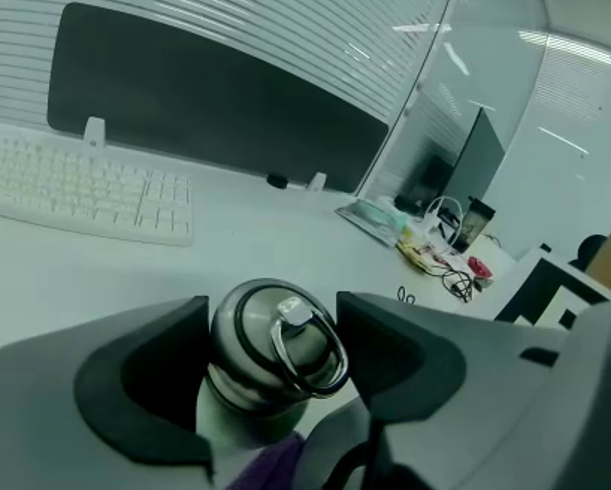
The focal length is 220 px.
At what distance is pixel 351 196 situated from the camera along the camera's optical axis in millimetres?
726

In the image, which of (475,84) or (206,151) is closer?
(206,151)

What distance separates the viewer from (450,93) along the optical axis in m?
0.66

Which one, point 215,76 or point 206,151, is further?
point 206,151

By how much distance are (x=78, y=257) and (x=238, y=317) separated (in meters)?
0.22

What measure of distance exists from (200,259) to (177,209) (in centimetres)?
7.4

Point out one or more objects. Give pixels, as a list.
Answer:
- ring-handled metal cap [278,335]

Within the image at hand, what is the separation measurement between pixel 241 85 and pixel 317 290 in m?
0.39

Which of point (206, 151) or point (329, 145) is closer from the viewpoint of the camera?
point (206, 151)

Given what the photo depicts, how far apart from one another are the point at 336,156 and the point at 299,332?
22.32 inches

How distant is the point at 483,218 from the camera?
708 millimetres

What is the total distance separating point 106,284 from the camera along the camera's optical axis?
17.5 centimetres

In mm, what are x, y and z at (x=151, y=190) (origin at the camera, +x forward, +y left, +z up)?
(258, 209, 66)

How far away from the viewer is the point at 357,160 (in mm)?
624

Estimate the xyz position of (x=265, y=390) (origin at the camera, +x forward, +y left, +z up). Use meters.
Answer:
(0.077, 0.013, -0.052)

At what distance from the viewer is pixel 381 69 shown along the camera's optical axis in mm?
496

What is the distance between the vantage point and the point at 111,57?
20.5 centimetres

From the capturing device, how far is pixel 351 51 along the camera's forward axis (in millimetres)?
430
